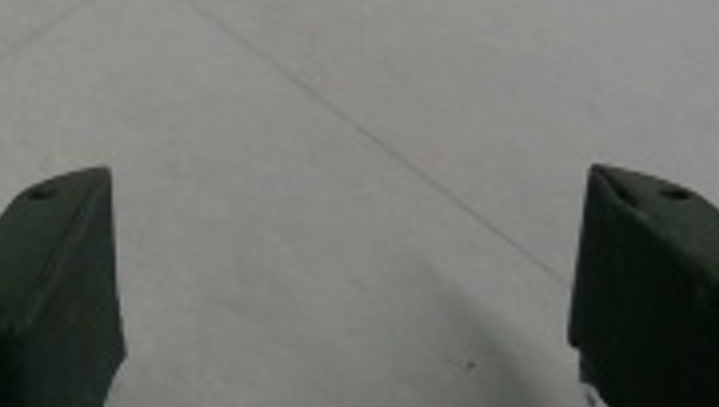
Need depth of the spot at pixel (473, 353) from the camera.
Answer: about 12.2 cm
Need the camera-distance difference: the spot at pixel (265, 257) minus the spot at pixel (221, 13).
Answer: about -2.2 cm
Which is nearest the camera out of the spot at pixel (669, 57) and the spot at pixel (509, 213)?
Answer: the spot at pixel (509, 213)
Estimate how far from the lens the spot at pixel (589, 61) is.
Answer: about 15.4 cm
